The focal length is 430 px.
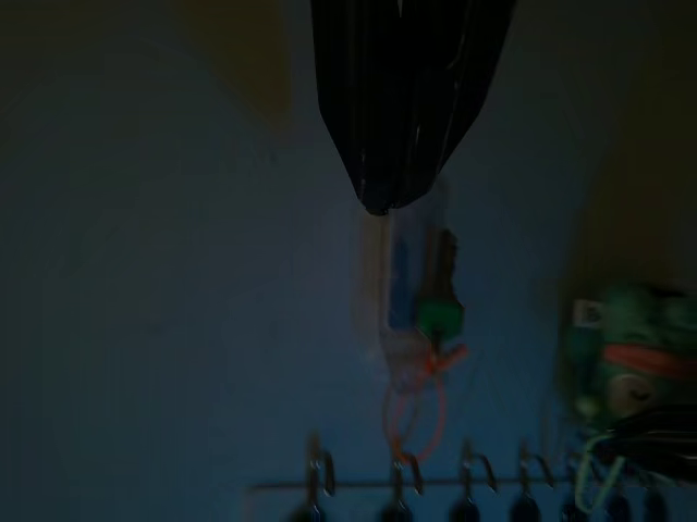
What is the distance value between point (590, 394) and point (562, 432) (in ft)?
0.097

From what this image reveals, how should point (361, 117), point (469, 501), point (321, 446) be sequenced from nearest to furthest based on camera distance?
point (361, 117) → point (321, 446) → point (469, 501)

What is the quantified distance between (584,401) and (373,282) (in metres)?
0.138

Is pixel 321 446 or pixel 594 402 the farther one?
pixel 594 402

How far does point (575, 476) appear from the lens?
0.775 feet

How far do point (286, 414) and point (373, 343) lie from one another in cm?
4.4

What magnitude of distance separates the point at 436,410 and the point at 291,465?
70 mm

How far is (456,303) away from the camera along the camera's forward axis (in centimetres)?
17.4

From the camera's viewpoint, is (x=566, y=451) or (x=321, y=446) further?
(x=566, y=451)

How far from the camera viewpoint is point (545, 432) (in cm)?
23.0

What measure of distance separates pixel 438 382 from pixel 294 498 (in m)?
0.078

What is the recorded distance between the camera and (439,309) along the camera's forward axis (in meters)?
0.170

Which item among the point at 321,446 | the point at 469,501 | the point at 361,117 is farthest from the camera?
the point at 469,501

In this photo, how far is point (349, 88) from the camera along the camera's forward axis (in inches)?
2.78

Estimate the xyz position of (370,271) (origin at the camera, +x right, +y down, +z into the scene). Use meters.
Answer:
(0.009, 0.003, 0.178)

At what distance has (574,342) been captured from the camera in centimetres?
23.6

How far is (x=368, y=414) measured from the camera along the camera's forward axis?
178mm

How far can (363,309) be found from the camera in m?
0.177

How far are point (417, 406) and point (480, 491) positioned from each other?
61 mm

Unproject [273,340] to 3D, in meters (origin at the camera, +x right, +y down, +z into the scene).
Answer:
(-0.028, 0.028, 0.160)

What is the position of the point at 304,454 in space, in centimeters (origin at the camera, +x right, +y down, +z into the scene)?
(-1.7, 7.3, 16.6)

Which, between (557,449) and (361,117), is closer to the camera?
(361,117)

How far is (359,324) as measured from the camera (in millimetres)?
176
